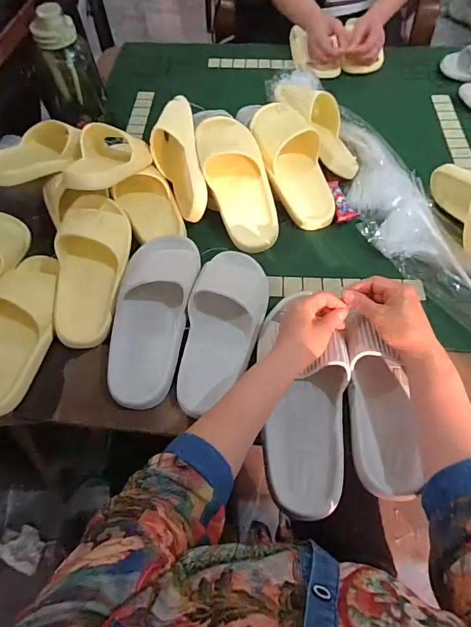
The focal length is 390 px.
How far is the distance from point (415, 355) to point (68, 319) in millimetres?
461

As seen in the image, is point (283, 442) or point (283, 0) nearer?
point (283, 442)

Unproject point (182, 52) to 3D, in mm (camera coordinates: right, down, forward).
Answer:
(-141, -690, 1033)

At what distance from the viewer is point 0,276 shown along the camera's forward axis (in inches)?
23.53

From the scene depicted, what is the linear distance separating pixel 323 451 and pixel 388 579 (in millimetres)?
159

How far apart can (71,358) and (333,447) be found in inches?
14.73

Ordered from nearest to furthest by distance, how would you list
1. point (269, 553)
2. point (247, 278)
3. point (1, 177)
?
point (269, 553) < point (247, 278) < point (1, 177)

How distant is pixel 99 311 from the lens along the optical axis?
0.578 m

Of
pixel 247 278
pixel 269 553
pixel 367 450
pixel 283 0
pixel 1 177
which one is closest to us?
pixel 269 553

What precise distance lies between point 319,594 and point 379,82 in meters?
1.036

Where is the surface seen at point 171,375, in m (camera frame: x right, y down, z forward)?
(-0.088, 0.085, 0.535)

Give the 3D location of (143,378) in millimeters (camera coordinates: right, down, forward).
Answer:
(-123, 87, 524)

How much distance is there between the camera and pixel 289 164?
68.2 centimetres

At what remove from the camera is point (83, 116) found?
2.640 feet

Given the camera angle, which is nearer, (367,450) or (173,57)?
(367,450)

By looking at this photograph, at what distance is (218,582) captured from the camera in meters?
0.288

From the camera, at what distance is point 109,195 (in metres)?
0.684

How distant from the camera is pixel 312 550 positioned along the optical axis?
34.2 cm

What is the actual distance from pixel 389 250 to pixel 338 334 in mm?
215

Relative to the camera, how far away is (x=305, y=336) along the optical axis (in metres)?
0.460

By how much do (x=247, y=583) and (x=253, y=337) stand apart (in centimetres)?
31.2

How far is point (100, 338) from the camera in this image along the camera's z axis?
0.570 m

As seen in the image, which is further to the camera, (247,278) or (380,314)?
(247,278)
